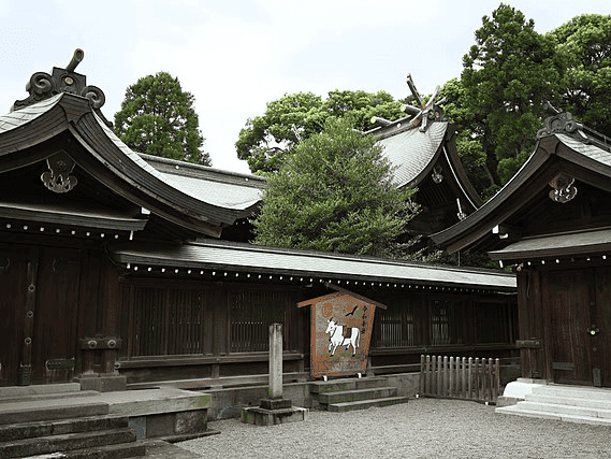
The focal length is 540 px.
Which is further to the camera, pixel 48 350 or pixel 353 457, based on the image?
pixel 48 350

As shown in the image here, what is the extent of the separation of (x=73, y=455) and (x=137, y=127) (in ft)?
116

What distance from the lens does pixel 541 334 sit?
12.4 m

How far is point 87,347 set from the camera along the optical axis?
31.8ft

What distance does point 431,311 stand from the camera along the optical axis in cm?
1531

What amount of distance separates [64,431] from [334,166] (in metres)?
12.1

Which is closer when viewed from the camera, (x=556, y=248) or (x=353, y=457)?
(x=353, y=457)

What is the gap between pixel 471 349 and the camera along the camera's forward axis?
16.1 metres

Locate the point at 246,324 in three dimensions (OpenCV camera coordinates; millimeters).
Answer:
(-1317, 2107, 11983)

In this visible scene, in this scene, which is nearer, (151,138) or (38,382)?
(38,382)

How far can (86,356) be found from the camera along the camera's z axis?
9.83 metres

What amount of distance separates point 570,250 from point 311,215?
780 cm

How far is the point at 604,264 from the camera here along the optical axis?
11.5 metres

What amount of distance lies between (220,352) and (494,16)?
79.2 ft

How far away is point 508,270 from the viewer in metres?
23.5

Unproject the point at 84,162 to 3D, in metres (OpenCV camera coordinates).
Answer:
(-3.92, -1.18, 9.54)

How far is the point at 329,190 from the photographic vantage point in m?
17.5

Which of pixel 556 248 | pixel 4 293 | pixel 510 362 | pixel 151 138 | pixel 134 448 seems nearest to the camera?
pixel 134 448

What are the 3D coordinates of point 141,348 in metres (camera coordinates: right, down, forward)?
(-3.21, 2.33, 10.51)

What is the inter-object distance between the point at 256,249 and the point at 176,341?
3179mm

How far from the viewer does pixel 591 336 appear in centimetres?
1166

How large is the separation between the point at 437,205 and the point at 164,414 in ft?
57.3

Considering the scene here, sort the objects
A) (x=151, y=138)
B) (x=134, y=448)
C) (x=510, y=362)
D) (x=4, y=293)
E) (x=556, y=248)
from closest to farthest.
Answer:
1. (x=134, y=448)
2. (x=4, y=293)
3. (x=556, y=248)
4. (x=510, y=362)
5. (x=151, y=138)
